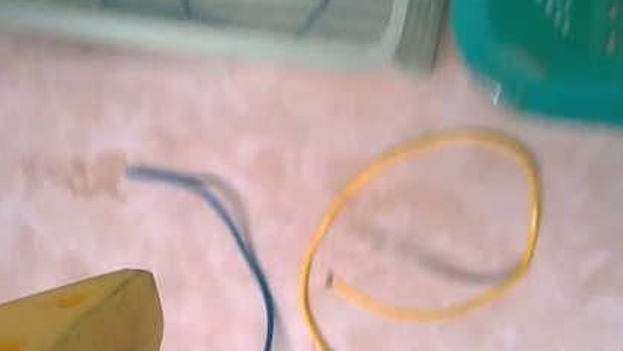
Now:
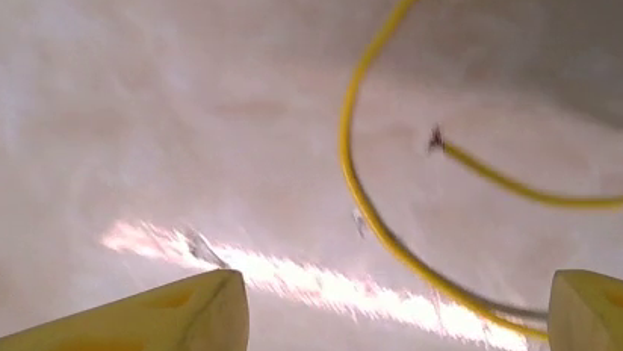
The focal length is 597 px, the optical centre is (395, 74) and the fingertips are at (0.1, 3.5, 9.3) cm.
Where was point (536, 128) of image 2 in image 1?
[409, 278]
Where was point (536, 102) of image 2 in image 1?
[408, 262]
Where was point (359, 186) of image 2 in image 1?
[312, 320]
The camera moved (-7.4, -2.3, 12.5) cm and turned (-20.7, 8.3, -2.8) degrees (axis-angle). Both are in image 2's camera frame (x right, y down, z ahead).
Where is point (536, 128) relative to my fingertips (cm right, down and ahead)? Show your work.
Same point in image 1: (409, 278)
Lens distortion: small
Without the rotation = (409, 278) rotated by (20.7, -8.3, 2.8) degrees = (318, 54)
Parallax in x = 318 - 536 = -218 px
Pixels from centre = 318 - 395 = -77 px
Depth = (focal length * move right - pixels from centre * move ahead) / parallax = (597 * (-7.4) - (-77) * 12.5) / (-218) = (-4417.8 - (-962.5)) / (-218) = -3455.3 / (-218) = 15.9 cm
Right of the camera = (x - centre x) * depth / focal length = (536 - 395) * 15.9 / 597 = 3.8 cm
Down from the camera = (y - centre y) * depth / focal length = (128 - 74) * 15.9 / 597 = 1.4 cm
Offset = (right, down, depth) - fingertips = (3.8, 1.4, 15.9) - (0.1, 3.5, 9.3) = (3.7, -2.1, 6.6) cm
Between the fingers? no
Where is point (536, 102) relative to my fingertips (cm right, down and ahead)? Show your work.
Same point in image 1: (408, 262)
Lens distortion: small
Without the rotation = (408, 262) rotated by (20.7, -8.3, 2.8) degrees = (318, 39)
Parallax in x = 318 - 536 = -218 px
Pixels from centre = 318 - 395 = -77 px
Depth = (focal length * move right - pixels from centre * move ahead) / parallax = (597 * (-7.4) - (-77) * 12.5) / (-218) = (-4417.8 - (-962.5)) / (-218) = -3455.3 / (-218) = 15.9 cm
Right of the camera = (x - centre x) * depth / focal length = (536 - 395) * 15.9 / 597 = 3.8 cm
Down from the camera = (y - centre y) * depth / focal length = (102 - 74) * 15.9 / 597 = 0.7 cm
Offset = (right, down, depth) - fingertips = (3.8, 0.7, 15.9) - (0.1, 3.5, 9.3) = (3.7, -2.8, 6.6) cm
Between the fingers? no
